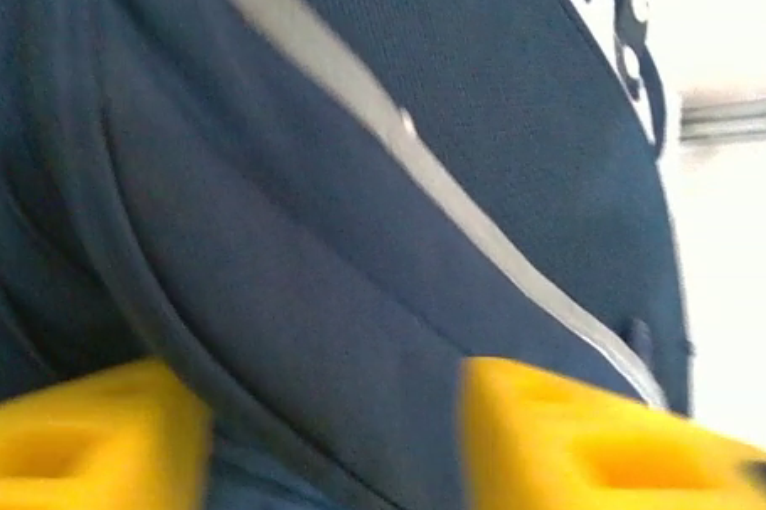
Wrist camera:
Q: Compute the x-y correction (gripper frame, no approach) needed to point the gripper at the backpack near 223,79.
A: Move 16 mm to the left and 39 mm up.
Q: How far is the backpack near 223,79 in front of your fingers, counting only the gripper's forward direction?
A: About 21 mm, forward only.
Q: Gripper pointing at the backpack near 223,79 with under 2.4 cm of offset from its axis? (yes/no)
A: No.
